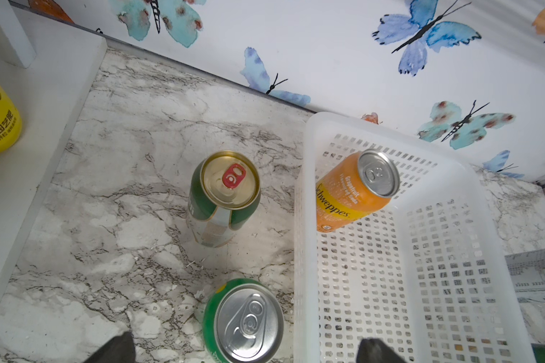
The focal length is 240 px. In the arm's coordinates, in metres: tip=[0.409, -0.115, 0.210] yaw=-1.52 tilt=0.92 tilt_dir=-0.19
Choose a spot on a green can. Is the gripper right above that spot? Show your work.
Green can: pixel (242, 323)
Going straight down, the gripper lands at: (210, 338)
Offset right in the picture ≈ 0.023 m
Offset up in the picture ≈ 0.009 m
Picture right, in the arm's axes = (cos(yaw), sin(yaw)) = (cos(-1.52), sin(-1.52)) = (0.051, -0.999)
Picture up, in the arm's axes = (-sin(yaw), cos(yaw)) = (0.999, 0.051)
Move = offset right × picture right + offset up × picture up = 0.023 × (0.051, -0.999) + 0.009 × (0.999, 0.051) = (0.010, -0.023) m
Goal = tip + move = (0.409, -0.115) + (0.010, -0.023) = (0.419, -0.138) m
Length of the move = √(0.010² + (-0.023)²) = 0.025 m
Lined up (within 0.02 m)? 0.025 ≥ 0.02, so no
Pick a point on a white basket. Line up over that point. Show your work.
White basket: pixel (406, 277)
Going straight down, the gripper lands at: (210, 338)
Offset right in the picture ≈ 0.310 m
Offset up in the picture ≈ 0.068 m
Picture right, in the arm's axes = (cos(yaw), sin(yaw)) = (cos(-1.52), sin(-1.52)) = (0.051, -0.999)
Picture up, in the arm's axes = (-sin(yaw), cos(yaw)) = (0.999, 0.051)
Move = offset right × picture right + offset up × picture up = 0.310 × (0.051, -0.999) + 0.068 × (0.999, 0.051) = (0.084, -0.306) m
Goal = tip + move = (0.409, -0.115) + (0.084, -0.306) = (0.493, -0.421) m
Length of the move = √(0.084² + (-0.306)²) = 0.317 m
Lined up already (within 0.02 m)? 0.317 ≥ 0.02, so no
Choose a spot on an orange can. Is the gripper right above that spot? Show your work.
Orange can: pixel (358, 187)
Going straight down, the gripper lands at: (210, 338)
Offset right in the picture ≈ 0.144 m
Offset up in the picture ≈ 0.128 m
Picture right, in the arm's axes = (cos(yaw), sin(yaw)) = (cos(-1.52), sin(-1.52)) = (0.051, -0.999)
Picture up, in the arm's axes = (-sin(yaw), cos(yaw)) = (0.999, 0.051)
Move = offset right × picture right + offset up × picture up = 0.144 × (0.051, -0.999) + 0.128 × (0.999, 0.051) = (0.135, -0.137) m
Goal = tip + move = (0.409, -0.115) + (0.135, -0.137) = (0.544, -0.252) m
Length of the move = √(0.135² + (-0.137)²) = 0.192 m
Lined up (within 0.02 m)? 0.192 ≥ 0.02, so no
